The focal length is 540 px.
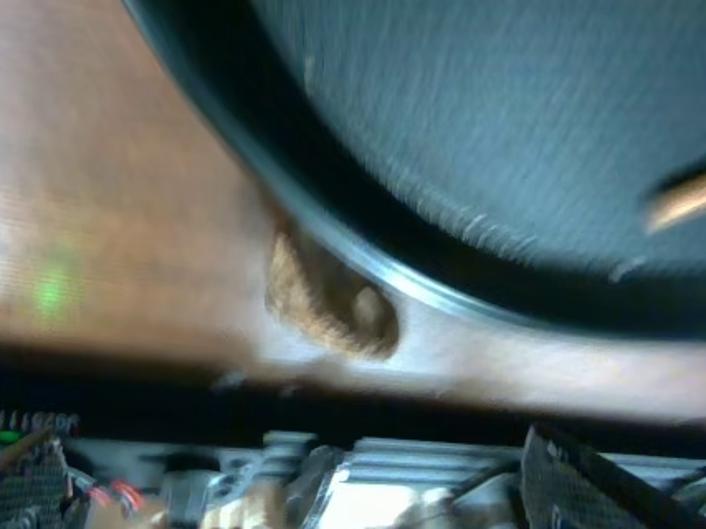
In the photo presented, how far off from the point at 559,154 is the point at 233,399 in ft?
0.53

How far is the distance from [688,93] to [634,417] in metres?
0.21

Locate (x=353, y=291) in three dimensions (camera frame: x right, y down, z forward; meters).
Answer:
(-0.001, 0.009, 0.175)

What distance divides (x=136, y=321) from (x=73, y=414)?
1.95 inches

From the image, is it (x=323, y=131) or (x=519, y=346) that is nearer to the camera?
(x=323, y=131)

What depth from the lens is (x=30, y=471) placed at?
0.08 m

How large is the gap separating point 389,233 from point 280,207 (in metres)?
0.03

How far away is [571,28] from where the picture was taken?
0.390ft

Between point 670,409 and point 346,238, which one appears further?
point 670,409

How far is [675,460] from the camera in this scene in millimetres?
310

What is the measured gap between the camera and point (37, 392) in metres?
0.20

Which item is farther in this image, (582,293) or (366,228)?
(582,293)

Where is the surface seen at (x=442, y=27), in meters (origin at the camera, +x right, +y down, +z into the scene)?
(0.018, -0.050, 0.114)

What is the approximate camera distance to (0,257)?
0.15 m

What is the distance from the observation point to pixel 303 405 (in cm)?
24.0

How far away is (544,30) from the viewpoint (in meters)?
0.12

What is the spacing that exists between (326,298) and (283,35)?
0.08 m

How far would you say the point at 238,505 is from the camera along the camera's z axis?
258 mm

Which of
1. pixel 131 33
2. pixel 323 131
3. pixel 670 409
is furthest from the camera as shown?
pixel 670 409

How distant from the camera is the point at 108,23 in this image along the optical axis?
0.11m

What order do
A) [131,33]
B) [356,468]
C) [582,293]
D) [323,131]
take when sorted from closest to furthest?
1. [131,33]
2. [323,131]
3. [582,293]
4. [356,468]

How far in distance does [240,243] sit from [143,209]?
3.0cm

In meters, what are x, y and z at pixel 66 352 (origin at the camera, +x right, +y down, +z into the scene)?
(-0.110, 0.034, 0.195)
